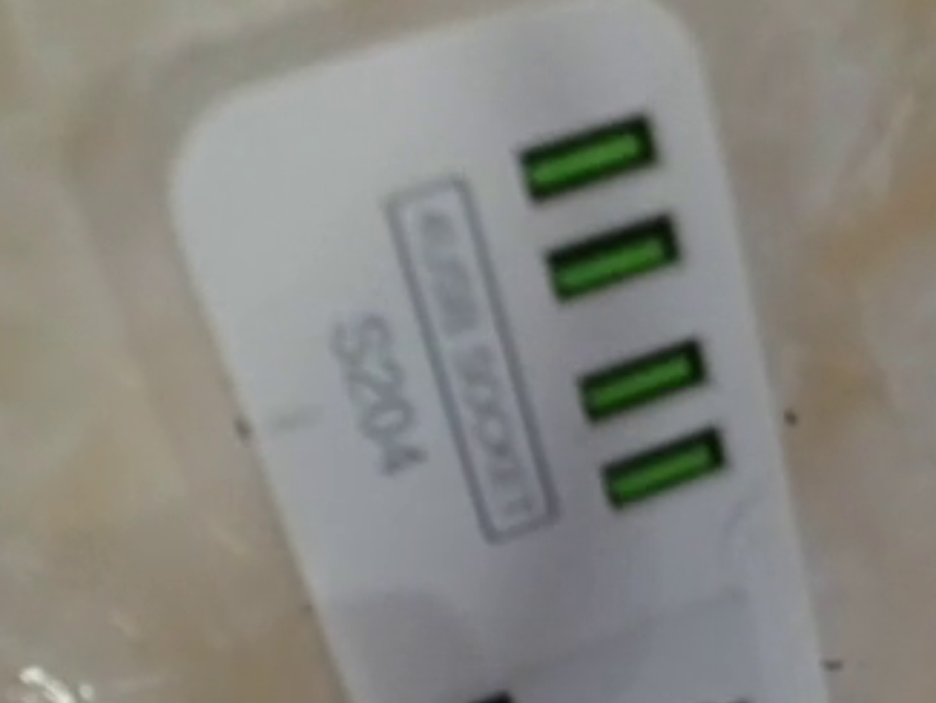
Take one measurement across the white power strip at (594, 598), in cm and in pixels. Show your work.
Actual size: about 4.8 cm
Opposite edges: (336, 663), (796, 548)
Size in the image = sqrt((796 - 336)^2 + (663 - 548)^2) = 474 px
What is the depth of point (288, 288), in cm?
12.2
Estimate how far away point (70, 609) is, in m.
0.158
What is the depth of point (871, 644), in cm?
19.8
